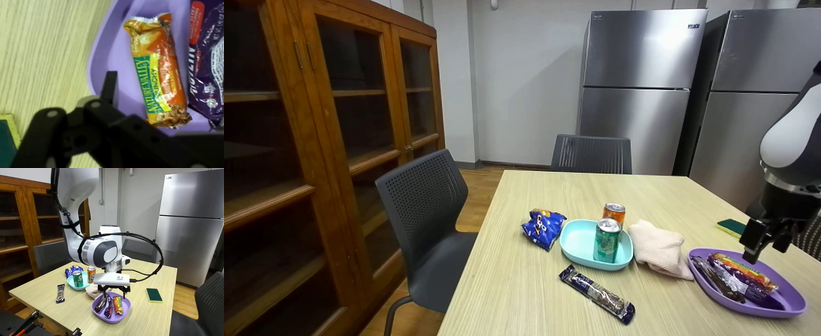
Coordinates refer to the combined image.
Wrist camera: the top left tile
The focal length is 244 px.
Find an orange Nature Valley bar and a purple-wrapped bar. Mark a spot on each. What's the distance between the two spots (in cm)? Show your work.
Orange Nature Valley bar: pixel (161, 78), depth ≈ 23.1 cm
Purple-wrapped bar: pixel (211, 44), depth ≈ 20.8 cm
Gap across the image ≈ 5.1 cm
Depth gap = 23.1 − 20.8 = 2.3 cm
Total distance = √(gap across the image² + depth gap²) = √(5.1² + 2.3²) = 5.6 cm
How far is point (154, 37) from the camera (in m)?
0.22
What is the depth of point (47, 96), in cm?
28.4
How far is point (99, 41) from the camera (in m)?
0.22
